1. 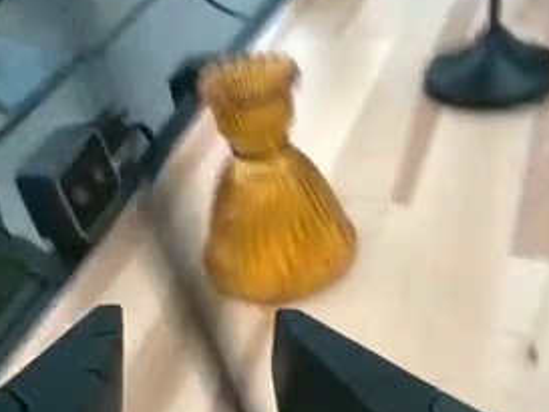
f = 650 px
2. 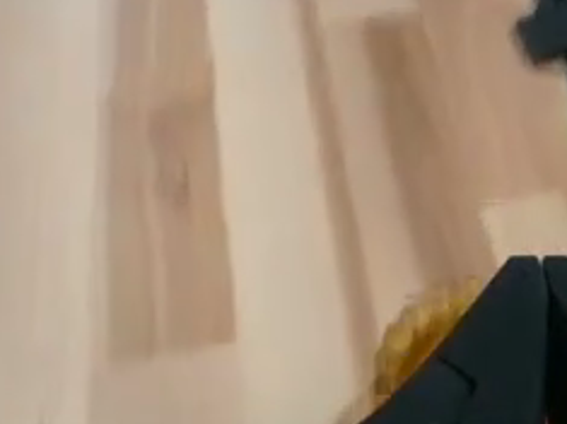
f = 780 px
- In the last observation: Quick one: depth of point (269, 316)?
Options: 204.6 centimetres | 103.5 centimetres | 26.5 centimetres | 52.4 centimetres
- 26.5 centimetres
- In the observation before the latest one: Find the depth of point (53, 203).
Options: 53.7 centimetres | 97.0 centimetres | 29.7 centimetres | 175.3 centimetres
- 29.7 centimetres
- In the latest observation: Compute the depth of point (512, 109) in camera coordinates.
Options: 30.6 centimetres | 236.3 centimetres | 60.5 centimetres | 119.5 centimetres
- 30.6 centimetres
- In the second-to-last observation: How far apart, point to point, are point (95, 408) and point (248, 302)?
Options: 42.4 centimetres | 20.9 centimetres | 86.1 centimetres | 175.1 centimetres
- 20.9 centimetres
